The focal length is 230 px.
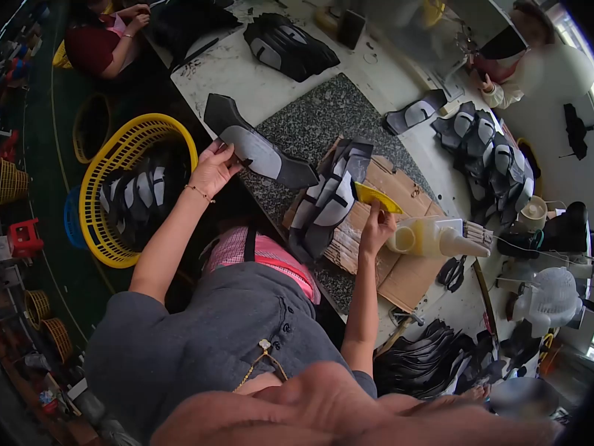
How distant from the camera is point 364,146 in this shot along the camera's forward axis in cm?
55.6

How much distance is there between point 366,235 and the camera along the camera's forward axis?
1.496 ft

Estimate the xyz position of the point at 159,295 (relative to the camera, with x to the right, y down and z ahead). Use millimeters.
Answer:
(-221, 119, 307)

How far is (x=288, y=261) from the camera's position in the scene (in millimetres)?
498

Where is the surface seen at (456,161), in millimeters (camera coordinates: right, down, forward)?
(507, -189, 573)

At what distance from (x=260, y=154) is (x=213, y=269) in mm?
251

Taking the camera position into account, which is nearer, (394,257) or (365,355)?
(365,355)

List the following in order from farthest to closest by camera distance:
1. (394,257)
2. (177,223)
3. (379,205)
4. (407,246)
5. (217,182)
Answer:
(394,257)
(407,246)
(379,205)
(217,182)
(177,223)

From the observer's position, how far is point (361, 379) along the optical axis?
0.278 meters

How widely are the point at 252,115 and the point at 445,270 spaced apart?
0.730m

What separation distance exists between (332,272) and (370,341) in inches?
9.30

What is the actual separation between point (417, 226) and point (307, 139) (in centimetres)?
36.7

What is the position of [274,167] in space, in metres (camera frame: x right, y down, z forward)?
(-0.044, -0.109, 0.444)

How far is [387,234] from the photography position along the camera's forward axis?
44.8cm

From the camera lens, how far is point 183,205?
35.6cm

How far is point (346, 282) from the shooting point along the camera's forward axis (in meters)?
0.599

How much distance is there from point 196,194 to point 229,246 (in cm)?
18.6

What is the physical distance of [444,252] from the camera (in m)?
0.458

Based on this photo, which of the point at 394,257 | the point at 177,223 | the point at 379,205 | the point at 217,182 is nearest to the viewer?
the point at 177,223

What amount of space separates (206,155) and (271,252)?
0.251 m

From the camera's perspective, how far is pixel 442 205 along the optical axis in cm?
59.5
